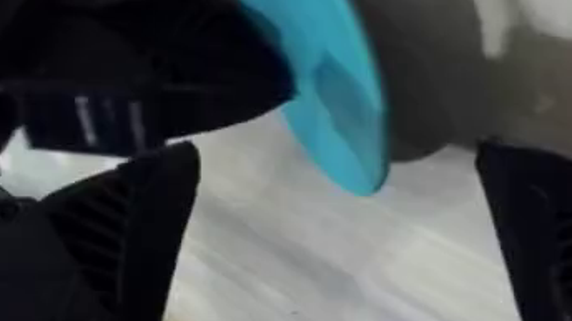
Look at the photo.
Tell me the distance from the camera to point x=273, y=75.
25.4 centimetres, roughly.
Could you figure out which of point x=451, y=103 and point x=14, y=188 is farther away?
Point x=14, y=188 is farther.
Is it the case that point x=258, y=145 lies farther from the camera than point x=489, y=88? Answer yes or no.
yes
